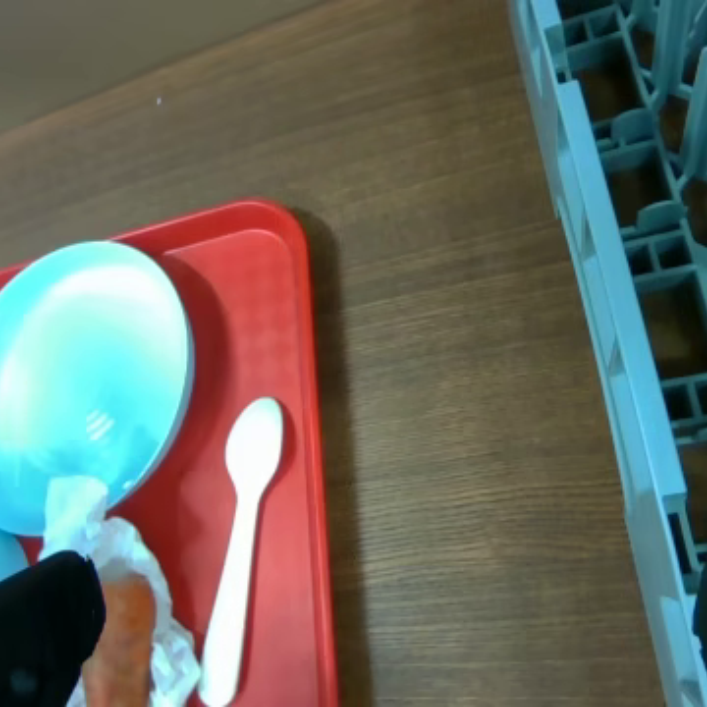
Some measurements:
**Question:** Would the fingers be to the right of the light blue plate at (71, 380) in this picture? (yes/no)
**Answer:** yes

**Question:** For the light blue plate at (71, 380), the stationary target, which direction must the spoon at (254, 442) be moved horizontally in the image?
**Answer:** left

